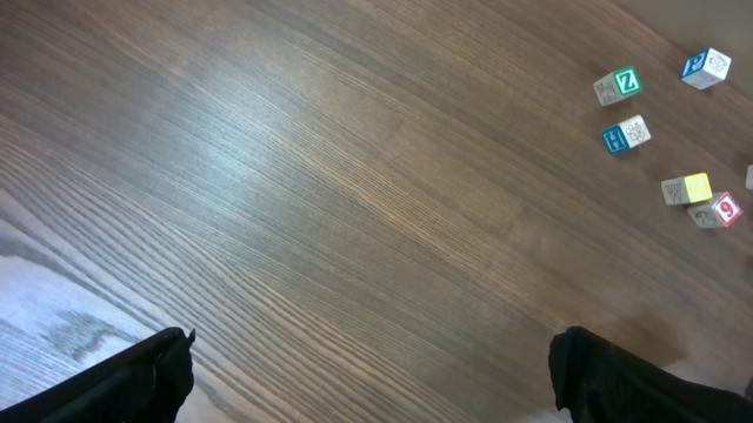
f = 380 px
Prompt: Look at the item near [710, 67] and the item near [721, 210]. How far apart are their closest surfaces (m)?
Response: Around 0.137 m

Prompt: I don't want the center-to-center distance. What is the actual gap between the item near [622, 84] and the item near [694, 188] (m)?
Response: Around 0.106 m

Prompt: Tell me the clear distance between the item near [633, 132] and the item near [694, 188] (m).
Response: Around 0.058 m

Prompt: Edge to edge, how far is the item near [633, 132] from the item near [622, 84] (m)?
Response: Around 0.023 m

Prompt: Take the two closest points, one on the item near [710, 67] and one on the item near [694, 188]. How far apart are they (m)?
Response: Around 0.120 m

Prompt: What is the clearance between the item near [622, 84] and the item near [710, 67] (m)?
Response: Around 0.090 m

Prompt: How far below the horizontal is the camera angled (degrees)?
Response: Around 80°

